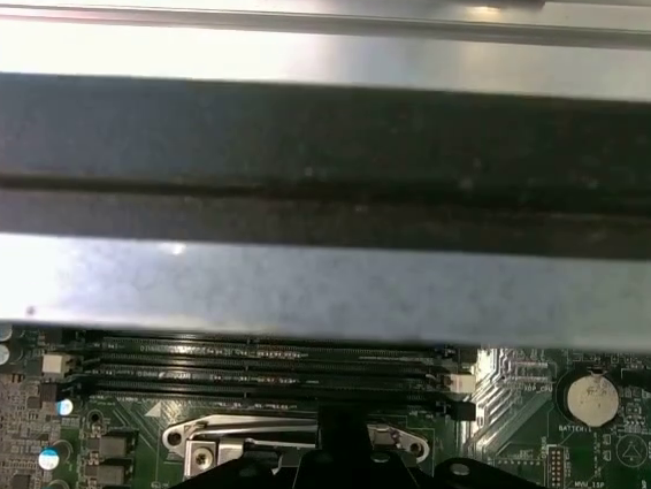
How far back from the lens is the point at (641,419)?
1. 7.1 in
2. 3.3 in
1

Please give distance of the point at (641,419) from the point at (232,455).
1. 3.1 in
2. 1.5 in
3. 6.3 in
3

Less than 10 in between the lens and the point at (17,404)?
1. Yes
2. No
1

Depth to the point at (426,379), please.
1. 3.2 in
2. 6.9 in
2

